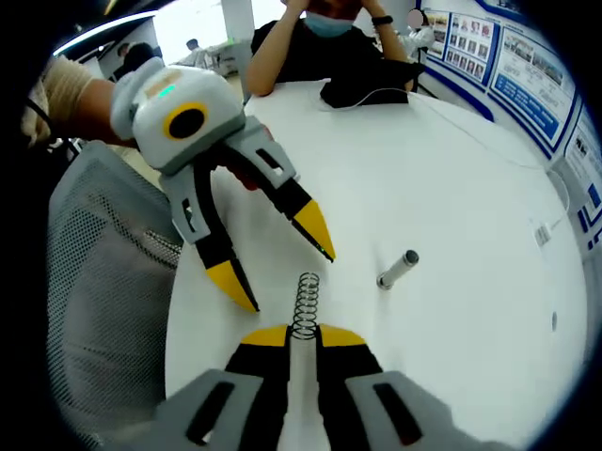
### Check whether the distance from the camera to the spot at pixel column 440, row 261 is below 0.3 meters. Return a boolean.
true

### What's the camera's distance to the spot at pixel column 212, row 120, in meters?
Roughly 0.101 meters.

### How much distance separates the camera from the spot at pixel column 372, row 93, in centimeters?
Roughly 33.9 centimeters from the viewpoint.

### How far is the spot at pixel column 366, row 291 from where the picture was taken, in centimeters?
Looks like 16.4 centimeters.

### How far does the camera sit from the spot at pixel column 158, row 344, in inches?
Looks like 6.2 inches.

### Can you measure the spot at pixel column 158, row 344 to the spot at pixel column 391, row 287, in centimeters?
~26.6 centimeters

